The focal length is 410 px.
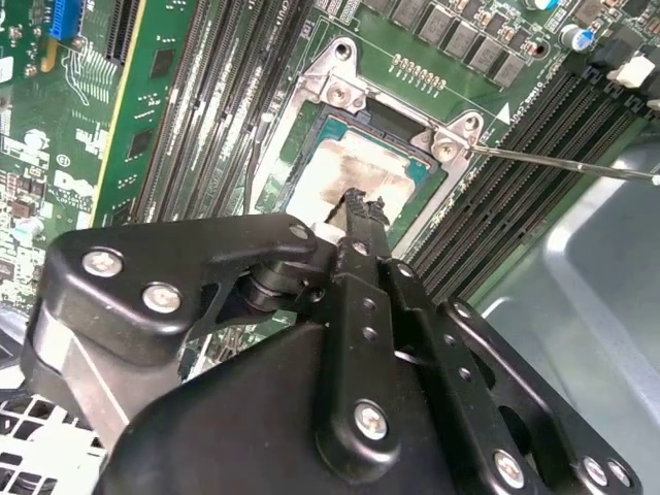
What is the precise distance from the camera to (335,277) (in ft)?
0.332

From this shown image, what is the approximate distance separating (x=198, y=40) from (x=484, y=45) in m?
0.096

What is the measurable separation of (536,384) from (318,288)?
0.060 m

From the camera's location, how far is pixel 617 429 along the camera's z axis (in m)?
0.130

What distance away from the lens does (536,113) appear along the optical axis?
0.500 ft

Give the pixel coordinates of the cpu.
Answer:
(325, 166)

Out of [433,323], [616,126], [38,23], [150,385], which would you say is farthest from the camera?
[616,126]

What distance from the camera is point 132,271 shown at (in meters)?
0.071

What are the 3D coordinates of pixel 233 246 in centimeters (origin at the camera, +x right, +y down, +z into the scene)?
(-2.1, 0.0, 9.2)

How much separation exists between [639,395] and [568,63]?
4.48 inches

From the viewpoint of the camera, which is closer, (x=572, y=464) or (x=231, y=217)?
(x=572, y=464)

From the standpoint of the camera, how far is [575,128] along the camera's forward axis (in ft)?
0.514

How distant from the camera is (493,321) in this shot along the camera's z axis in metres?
0.199

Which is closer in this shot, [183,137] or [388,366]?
[388,366]

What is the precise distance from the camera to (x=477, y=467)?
0.211ft

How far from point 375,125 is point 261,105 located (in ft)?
0.144

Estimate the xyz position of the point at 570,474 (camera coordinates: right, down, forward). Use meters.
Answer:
(0.048, 0.045, 0.079)

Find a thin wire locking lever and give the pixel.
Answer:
(562,161)

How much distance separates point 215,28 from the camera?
0.136 m
